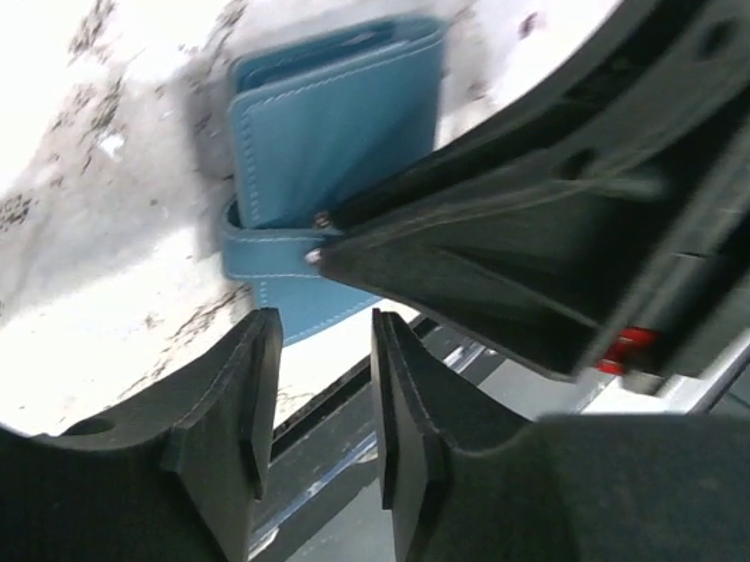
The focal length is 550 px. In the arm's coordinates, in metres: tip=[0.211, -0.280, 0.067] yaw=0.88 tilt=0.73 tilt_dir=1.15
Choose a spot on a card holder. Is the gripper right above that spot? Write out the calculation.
Card holder: pixel (334, 111)
Where the gripper would land: (252, 259)
Gap right in the picture ≈ 0.031 m
Gap up in the picture ≈ 0.040 m
Picture right, in the arm's axes = (cos(yaw), sin(yaw)) = (cos(0.88), sin(0.88)) = (0.637, 0.771)
Picture up, in the arm's axes = (-sin(yaw), cos(yaw)) = (-0.771, 0.637)
Move = gap right · picture right + gap up · picture up = 0.031 · (0.637, 0.771) + 0.040 · (-0.771, 0.637) = (-0.011, 0.049) m
Target = tip + move = (0.211, -0.280) + (-0.011, 0.049) = (0.200, -0.231) m
Length of the move = √((-0.011)² + 0.049²) = 0.050 m
Lined up (within 0.02 m)? 0.050 ≥ 0.02, so no
